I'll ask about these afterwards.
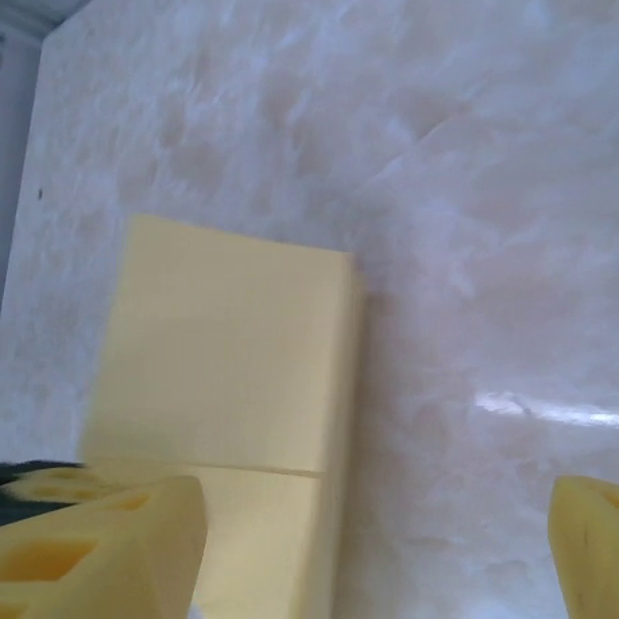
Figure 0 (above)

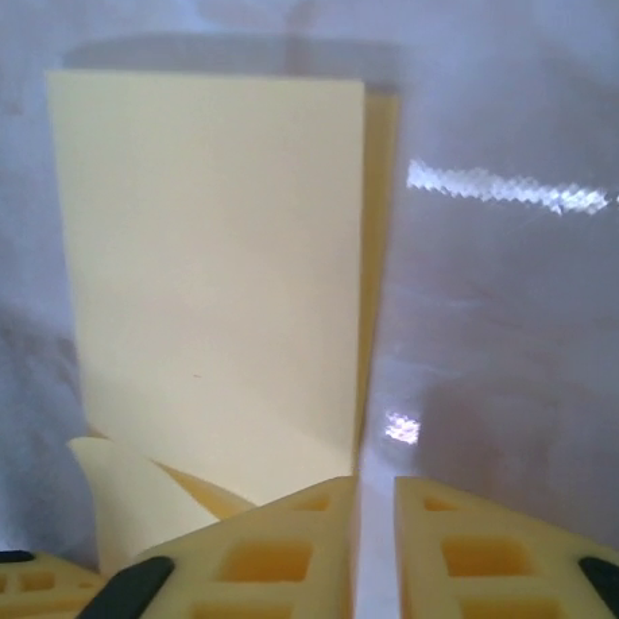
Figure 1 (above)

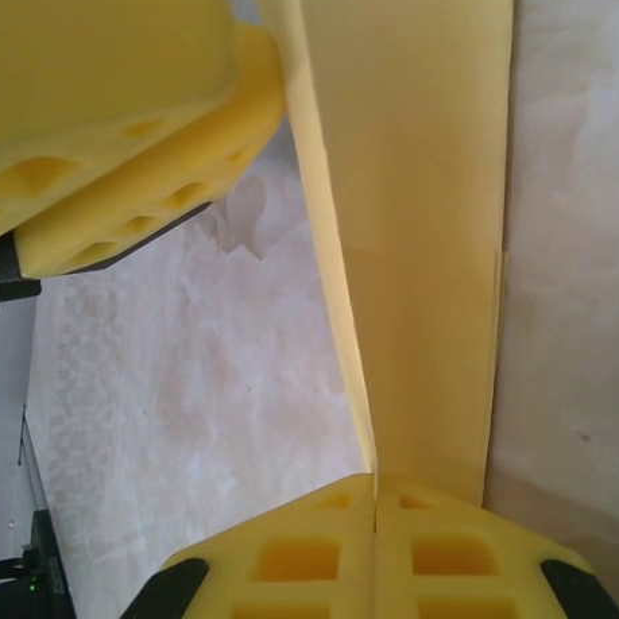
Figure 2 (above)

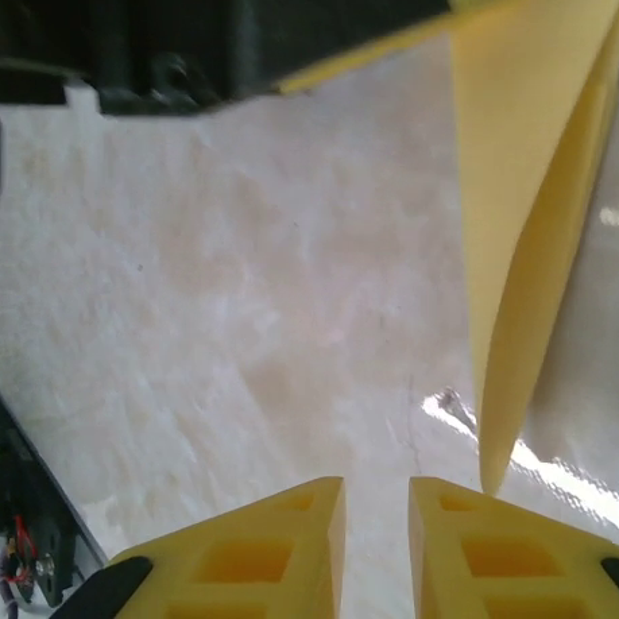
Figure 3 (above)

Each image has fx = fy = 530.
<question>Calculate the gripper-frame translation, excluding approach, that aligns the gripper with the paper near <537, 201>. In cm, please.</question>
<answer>Right: 3.5 cm; up: 4.1 cm.</answer>
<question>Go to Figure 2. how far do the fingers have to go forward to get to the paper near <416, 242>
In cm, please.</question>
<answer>1.6 cm.</answer>
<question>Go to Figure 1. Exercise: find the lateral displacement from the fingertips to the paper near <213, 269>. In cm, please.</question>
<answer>Left: 3.5 cm.</answer>
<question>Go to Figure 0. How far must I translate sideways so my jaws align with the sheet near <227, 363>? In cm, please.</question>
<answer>Left: 6.0 cm.</answer>
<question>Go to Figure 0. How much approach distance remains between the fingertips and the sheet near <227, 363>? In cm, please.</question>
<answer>11.3 cm.</answer>
